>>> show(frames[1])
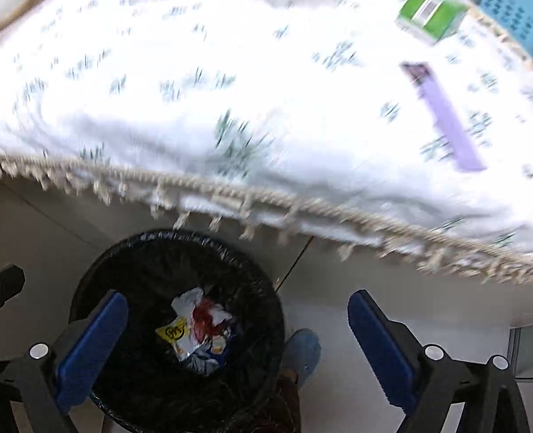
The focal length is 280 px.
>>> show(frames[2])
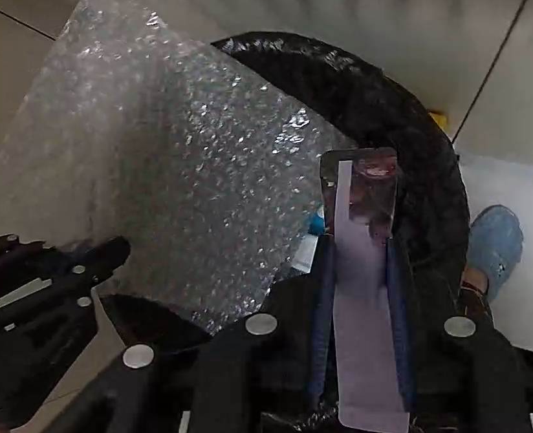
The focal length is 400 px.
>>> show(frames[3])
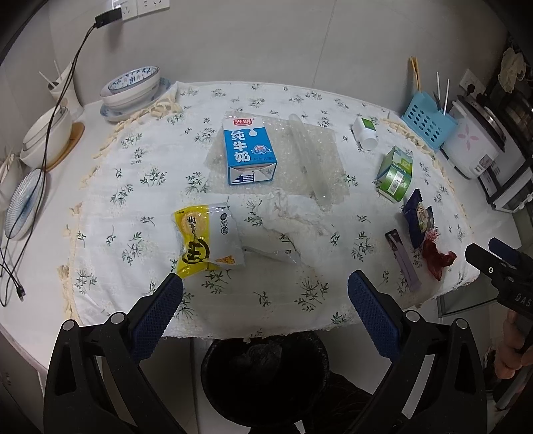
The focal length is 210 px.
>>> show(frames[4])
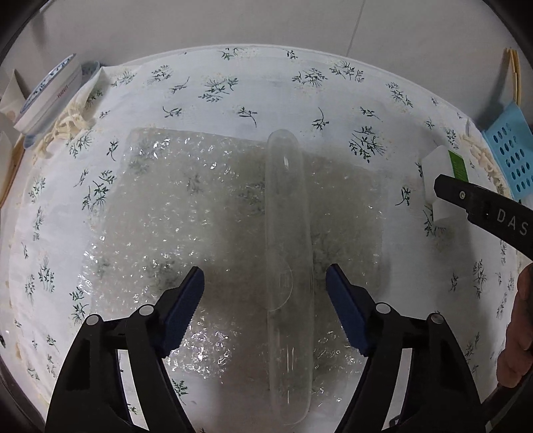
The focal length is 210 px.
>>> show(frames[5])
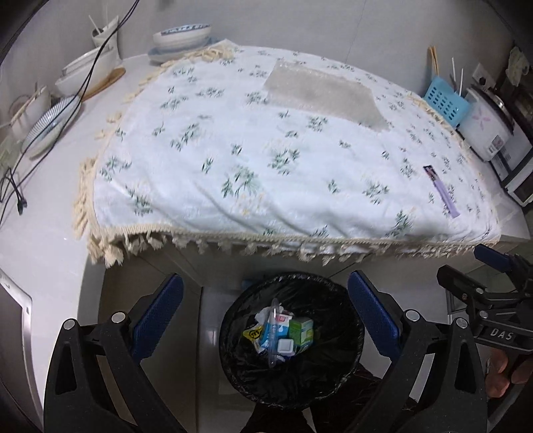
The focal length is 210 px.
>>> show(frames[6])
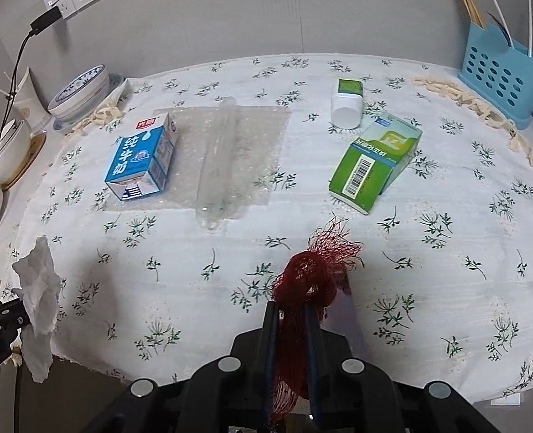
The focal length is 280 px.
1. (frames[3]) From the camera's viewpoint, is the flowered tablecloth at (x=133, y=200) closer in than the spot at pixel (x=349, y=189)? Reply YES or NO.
YES
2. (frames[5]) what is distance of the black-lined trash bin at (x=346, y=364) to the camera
around 32.1 centimeters
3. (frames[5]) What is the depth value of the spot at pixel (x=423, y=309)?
around 95.0 centimeters
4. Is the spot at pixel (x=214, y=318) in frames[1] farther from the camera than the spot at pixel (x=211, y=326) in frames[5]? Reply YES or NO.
NO
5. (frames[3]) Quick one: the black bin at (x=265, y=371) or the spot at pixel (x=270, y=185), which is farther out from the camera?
the black bin at (x=265, y=371)
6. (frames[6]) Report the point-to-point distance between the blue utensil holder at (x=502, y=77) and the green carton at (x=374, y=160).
around 32.6 centimeters
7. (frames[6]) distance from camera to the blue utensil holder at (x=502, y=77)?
around 28.9 centimeters
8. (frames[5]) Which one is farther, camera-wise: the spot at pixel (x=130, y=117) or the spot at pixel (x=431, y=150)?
the spot at pixel (x=431, y=150)
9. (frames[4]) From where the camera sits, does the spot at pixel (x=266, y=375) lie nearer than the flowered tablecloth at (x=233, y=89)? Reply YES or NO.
YES
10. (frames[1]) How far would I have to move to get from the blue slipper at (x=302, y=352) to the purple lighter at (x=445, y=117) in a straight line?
around 83.5 centimeters
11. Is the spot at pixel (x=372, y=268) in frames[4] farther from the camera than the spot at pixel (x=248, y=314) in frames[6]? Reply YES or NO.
NO
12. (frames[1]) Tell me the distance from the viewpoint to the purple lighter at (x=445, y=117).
around 15.4 centimeters
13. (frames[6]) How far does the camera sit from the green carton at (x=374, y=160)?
around 24.2 centimeters
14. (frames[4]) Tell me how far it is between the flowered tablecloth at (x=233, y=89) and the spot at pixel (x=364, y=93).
around 15.2 centimeters
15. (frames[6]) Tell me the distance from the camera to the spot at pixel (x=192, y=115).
around 40.1 centimeters
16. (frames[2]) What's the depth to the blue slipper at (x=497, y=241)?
around 70.6 centimeters
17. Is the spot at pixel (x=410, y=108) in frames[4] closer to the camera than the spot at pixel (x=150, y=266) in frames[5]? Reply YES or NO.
YES
